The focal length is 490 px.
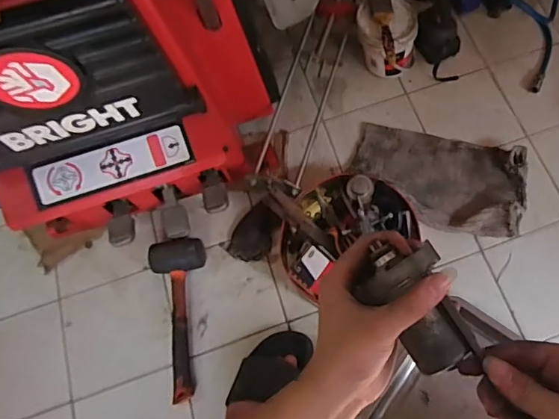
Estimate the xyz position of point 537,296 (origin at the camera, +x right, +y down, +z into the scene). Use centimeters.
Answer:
(47.8, 16.3, 83.5)

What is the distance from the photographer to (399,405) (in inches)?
32.39

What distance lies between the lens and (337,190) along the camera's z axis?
3.203ft

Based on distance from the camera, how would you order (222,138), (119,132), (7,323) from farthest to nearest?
(7,323) > (222,138) > (119,132)

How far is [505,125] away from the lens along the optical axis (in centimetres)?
98.7

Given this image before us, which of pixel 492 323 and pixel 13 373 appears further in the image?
pixel 13 373

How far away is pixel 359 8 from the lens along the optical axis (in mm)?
1022

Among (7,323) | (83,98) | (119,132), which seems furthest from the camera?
(7,323)

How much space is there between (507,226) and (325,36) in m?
0.550

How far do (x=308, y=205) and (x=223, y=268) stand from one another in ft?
0.668

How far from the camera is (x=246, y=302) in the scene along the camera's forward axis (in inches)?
37.87

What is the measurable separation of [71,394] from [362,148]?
0.704 meters

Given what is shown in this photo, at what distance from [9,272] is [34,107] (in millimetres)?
458

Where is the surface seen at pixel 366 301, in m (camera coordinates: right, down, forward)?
(0.066, 0.068, 0.360)

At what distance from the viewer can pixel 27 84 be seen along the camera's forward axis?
0.705 meters

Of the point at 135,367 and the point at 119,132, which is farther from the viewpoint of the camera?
the point at 135,367

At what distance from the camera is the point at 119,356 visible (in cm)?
96.8

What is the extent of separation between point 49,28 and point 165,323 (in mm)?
532

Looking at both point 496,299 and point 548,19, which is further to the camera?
point 548,19

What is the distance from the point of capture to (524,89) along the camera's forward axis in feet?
3.274

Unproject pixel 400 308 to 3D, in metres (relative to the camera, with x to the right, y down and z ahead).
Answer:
(0.087, 0.070, 0.338)

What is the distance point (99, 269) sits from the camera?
3.438 feet

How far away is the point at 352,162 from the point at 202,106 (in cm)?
35.4
